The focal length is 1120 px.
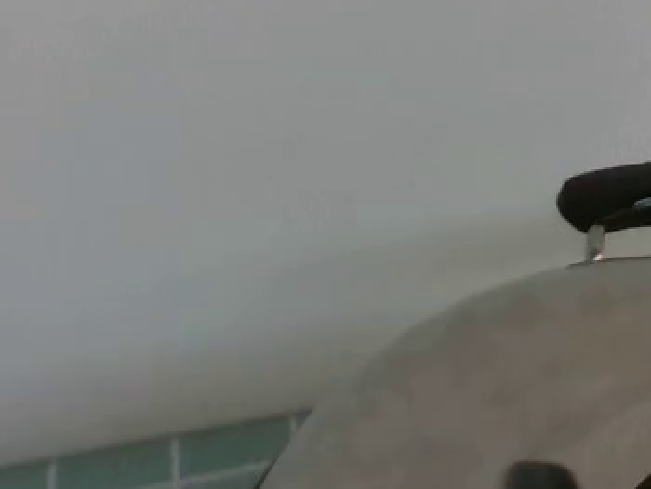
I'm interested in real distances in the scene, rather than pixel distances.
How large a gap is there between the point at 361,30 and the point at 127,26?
0.078 m

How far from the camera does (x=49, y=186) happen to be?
41.1cm

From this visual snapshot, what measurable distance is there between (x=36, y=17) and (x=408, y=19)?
0.122 meters

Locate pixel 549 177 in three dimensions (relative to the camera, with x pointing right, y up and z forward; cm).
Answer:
(8.7, 2.6, 43.5)

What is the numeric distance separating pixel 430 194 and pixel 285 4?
0.327ft

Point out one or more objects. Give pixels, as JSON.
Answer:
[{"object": "lid", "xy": [538, 380]}]

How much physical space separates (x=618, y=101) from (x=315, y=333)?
0.156m

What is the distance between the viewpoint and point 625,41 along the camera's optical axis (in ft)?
1.312

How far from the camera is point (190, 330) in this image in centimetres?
46.3

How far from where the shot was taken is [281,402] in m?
0.498

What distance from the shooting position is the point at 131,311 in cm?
45.3

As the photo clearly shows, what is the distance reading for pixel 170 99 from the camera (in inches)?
15.50

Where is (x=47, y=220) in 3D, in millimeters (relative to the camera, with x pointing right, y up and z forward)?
(-102, 9, 421)

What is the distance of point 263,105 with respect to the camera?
0.399 meters

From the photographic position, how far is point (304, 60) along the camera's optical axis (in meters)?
0.390
